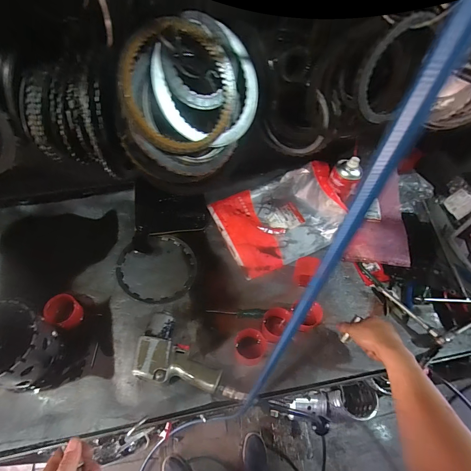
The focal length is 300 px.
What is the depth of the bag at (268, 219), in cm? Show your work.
Edges: (226, 245), (339, 197)
Real size across the line of sight ≈ 32.7 cm
Size in pixels = √((339 - 226)² + (245 - 197)²) = 123 px
Distance from the camera = focal length × real size / size in pixels = 300 × 32.7 / 123 = 79.8 cm
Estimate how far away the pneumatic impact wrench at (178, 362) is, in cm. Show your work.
Edges: (132, 370), (246, 395)
Real size across the line of sight ≈ 23.9 cm
Size in pixels = √((246 - 132)² + (395 - 370)²) = 117 px
Distance from the camera = focal length × real size / size in pixels = 300 × 23.9 / 117 = 61.3 cm
